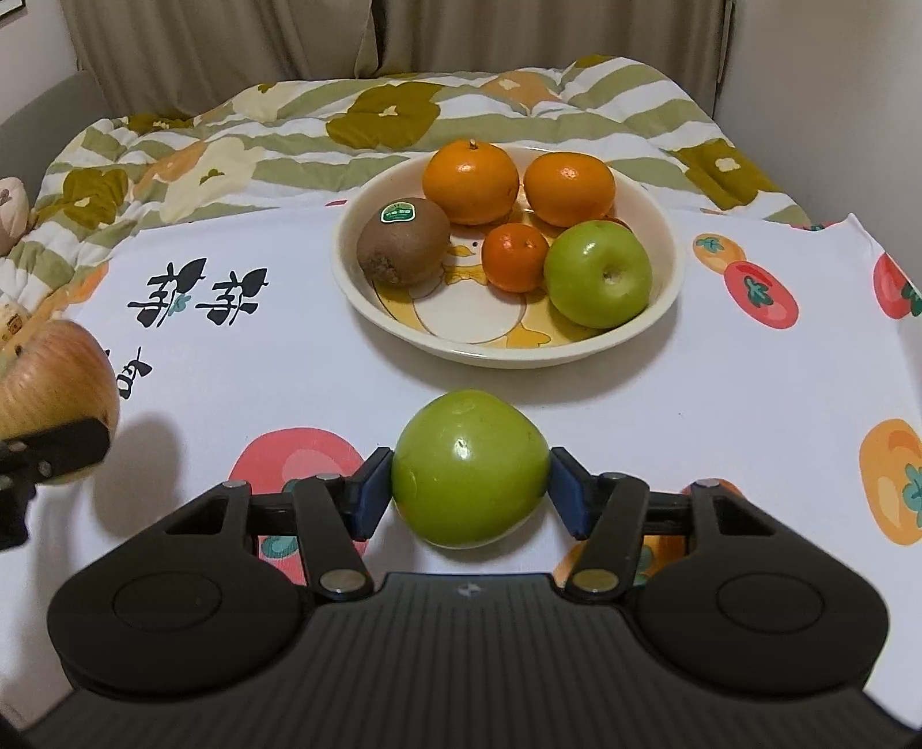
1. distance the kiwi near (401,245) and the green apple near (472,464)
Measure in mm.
About 129 mm
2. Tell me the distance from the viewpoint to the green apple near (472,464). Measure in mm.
About 116 mm
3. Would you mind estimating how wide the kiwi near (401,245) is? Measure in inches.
About 1.8 in
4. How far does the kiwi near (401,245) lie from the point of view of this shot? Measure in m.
About 0.208 m
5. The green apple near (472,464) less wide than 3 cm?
Nope
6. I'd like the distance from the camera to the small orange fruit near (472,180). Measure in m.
About 0.239 m
